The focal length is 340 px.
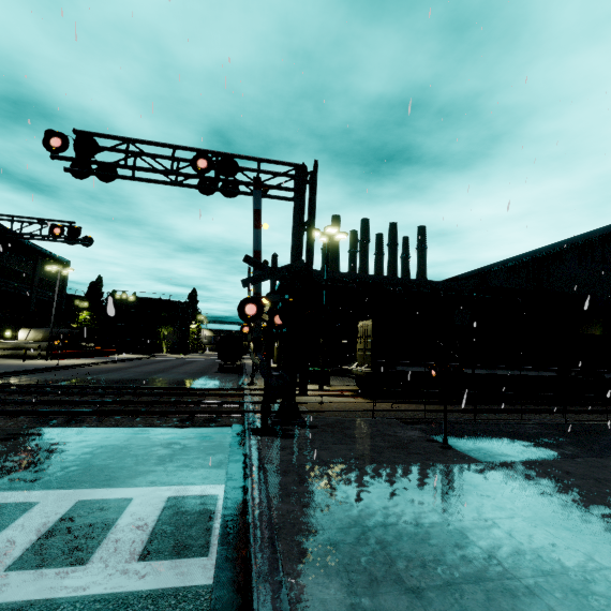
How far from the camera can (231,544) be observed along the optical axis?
15.0 ft

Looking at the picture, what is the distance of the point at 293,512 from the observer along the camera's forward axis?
5064mm

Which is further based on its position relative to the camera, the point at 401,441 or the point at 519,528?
the point at 401,441

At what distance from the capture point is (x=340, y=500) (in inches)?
218

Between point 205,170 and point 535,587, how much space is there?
11789 mm

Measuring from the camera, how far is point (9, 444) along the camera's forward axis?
28.6 ft

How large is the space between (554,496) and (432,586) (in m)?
3.94

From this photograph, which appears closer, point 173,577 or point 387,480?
point 173,577

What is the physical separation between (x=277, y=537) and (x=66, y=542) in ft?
9.11

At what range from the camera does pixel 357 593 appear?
3.43 metres

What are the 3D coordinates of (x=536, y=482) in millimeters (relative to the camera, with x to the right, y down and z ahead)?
(4501, 3448, 6569)

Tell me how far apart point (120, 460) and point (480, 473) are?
7.81 metres

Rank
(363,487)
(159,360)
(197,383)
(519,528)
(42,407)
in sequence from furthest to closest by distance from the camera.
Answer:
1. (159,360)
2. (197,383)
3. (42,407)
4. (363,487)
5. (519,528)

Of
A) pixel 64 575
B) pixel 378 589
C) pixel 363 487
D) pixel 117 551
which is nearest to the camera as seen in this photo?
pixel 378 589

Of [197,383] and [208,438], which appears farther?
[197,383]

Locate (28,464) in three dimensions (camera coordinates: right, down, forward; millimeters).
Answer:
(-5784, 3330, 7388)

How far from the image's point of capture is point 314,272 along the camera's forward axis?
35642 millimetres

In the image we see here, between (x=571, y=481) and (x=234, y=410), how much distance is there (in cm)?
1073

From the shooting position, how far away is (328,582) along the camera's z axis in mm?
3576

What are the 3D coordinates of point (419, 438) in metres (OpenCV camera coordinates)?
(3.26, 3.80, 9.70)

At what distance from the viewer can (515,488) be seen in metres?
6.29

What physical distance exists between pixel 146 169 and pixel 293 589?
37.7 ft

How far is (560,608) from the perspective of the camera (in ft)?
10.8
